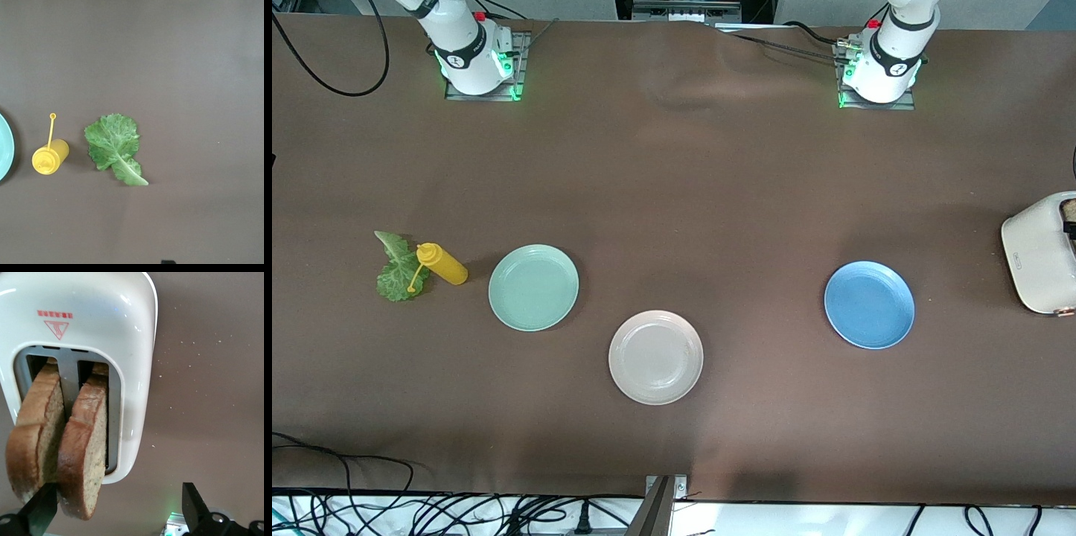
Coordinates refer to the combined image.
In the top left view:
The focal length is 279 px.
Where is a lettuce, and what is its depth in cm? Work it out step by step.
Pixel: (114, 147)
Opposite edges: (108, 115), (120, 180)
Apparent span = √((120 - 108)² + (180 - 115)²) = 66 px
Actual span ≈ 14.1 cm
Distance from the camera = focal length × actual span / apparent span = 279 × 14.1 / 66 = 59.6 cm
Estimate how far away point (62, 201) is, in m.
0.636
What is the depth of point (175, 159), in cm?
61.5
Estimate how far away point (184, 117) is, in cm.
59.7
